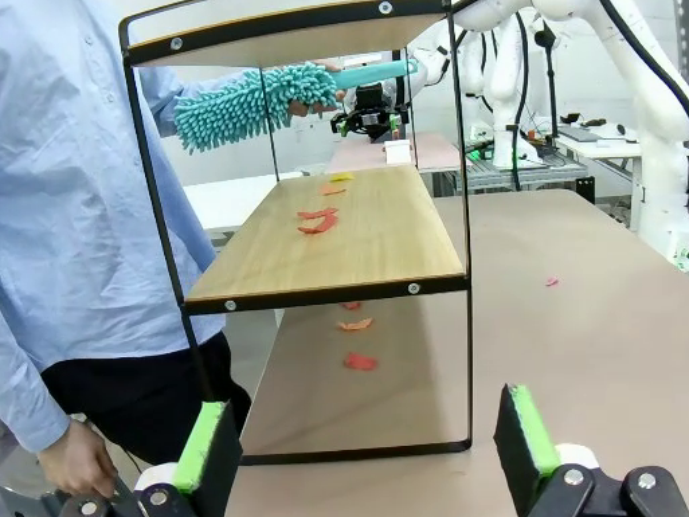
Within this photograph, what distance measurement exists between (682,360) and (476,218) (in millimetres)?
548

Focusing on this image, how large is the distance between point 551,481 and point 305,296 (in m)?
0.250

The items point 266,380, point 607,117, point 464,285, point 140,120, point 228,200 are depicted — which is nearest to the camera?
point 140,120

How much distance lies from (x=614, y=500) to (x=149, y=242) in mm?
538

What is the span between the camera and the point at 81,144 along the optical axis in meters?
0.451

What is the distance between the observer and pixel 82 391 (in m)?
0.487

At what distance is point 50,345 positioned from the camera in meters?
0.452

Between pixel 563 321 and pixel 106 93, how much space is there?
60.7 cm

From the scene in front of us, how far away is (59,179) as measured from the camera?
43.5 cm

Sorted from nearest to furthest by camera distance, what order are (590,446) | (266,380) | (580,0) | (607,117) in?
1. (590,446)
2. (266,380)
3. (580,0)
4. (607,117)

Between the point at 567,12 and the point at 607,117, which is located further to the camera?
the point at 607,117

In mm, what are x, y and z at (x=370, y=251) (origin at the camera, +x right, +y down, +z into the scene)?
(20, -5, 377)

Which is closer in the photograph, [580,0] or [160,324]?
[160,324]

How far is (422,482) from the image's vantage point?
0.351m

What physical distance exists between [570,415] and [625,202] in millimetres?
3994

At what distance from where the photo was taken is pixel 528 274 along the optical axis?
2.216ft

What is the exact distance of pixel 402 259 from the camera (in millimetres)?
357

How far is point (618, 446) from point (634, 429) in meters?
0.028

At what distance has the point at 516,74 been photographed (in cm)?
182.5

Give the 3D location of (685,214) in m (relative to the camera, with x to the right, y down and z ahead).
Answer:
(0.727, -0.094, 0.857)

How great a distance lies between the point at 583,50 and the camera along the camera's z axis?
3.283 meters

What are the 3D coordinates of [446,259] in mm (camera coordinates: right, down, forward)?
(73, 1, 345)

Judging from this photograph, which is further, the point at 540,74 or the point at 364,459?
the point at 540,74
